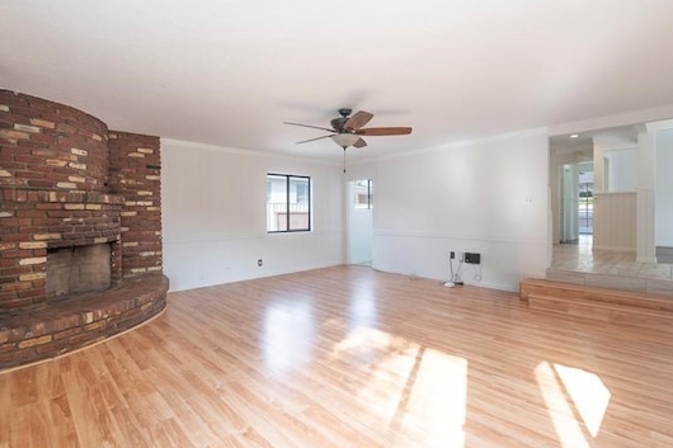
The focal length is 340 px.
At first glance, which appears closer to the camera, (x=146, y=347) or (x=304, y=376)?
(x=304, y=376)

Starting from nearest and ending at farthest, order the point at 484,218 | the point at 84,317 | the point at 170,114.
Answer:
1. the point at 84,317
2. the point at 170,114
3. the point at 484,218

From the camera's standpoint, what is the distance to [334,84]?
3139 mm

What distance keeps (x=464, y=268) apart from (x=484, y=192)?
140 cm

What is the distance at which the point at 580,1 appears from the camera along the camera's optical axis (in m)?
2.01

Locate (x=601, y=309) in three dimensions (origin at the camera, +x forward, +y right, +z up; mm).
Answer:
(4209, 3162, -1021)

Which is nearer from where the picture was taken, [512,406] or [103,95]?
[512,406]

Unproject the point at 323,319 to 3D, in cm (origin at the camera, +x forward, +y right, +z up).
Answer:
(415, -18, -117)

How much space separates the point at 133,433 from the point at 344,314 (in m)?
2.73

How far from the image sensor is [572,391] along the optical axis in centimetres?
251

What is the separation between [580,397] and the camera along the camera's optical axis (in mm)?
2433

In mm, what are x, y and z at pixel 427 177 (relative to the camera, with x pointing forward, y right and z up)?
(6577, 1717, 901)

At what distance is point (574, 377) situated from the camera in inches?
107

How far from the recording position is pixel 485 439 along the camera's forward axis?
1.97 metres

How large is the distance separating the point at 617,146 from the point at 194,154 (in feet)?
27.2

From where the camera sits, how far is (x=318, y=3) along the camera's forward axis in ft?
6.34

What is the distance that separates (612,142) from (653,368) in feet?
19.2

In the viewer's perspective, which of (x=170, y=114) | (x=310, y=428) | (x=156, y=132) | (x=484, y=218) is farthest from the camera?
(x=484, y=218)

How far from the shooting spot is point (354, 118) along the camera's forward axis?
351 cm

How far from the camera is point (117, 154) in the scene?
4.83 m

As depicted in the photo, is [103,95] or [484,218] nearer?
[103,95]

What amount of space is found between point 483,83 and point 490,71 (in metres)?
0.27

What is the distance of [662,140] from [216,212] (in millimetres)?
9293
